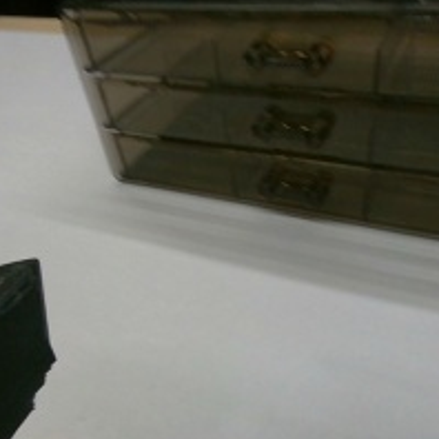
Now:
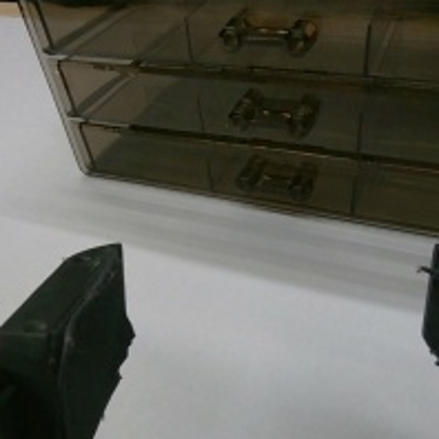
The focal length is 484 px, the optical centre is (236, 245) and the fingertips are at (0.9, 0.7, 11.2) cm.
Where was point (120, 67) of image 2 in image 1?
[151, 84]
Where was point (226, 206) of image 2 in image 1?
[248, 210]
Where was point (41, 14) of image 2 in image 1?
[83, 33]
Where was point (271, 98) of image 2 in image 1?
[290, 113]
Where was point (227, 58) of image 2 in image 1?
[250, 77]
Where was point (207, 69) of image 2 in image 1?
[231, 86]
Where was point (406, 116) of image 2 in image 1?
[414, 129]
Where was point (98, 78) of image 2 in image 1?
[131, 93]
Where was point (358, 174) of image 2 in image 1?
[370, 181]
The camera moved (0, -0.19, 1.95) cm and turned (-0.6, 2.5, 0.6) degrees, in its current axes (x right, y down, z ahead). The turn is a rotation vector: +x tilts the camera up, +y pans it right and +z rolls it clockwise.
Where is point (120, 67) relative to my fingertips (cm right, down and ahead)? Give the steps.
In image 1: (151, 84)
Lens distortion: small
With the camera's turn undone = (151, 84) rotated by (0.6, -2.5, -0.6) degrees = (127, 78)
Shift in y = 78 - 67 = 11 px
Pixels from centre = 78 - 245 = -167 px
Depth = (focal length * move down - pixels from centre * move ahead) / shift = (484 * (-0.19) - (-167) * 1.95) / 11 = (-91.96 - (-325.65)) / 11 = 233.69 / 11 = 21.2 cm
Right of the camera = (x - centre x) * depth / focal length = (120 - 236) * 21.2 / 484 = -5.1 cm
Down from the camera = (y - centre y) * depth / focal length = (67 - 245) * 21.2 / 484 = -7.8 cm
From the fingertips = (right, down, depth) - fingertips = (-5.1, -7.8, 21.2) - (0.9, 0.7, 11.2) = (-6.0, -8.5, 10.0) cm
Would the fingertips close on that exact spot? no
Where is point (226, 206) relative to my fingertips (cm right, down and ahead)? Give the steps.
In image 1: (248, 210)
Lens distortion: small
With the camera's turn undone = (248, 210) rotated by (0.6, -2.5, -0.6) degrees = (226, 205)
Shift in y = 205 - 206 = -1 px, too small to triangulate
Estimated depth: about 24.4 cm
Right of the camera = (x - centre x) * depth / focal length = (226 - 236) * 24.4 / 484 = -0.5 cm
Down from the camera = (y - centre y) * depth / focal length = (206 - 245) * 24.4 / 484 = -2.0 cm
From the fingertips = (right, down, depth) - fingertips = (-0.5, -2.0, 24.4) - (0.9, 0.7, 11.2) = (-1.4, -2.7, 13.2) cm
Would the fingertips close on that exact spot? no
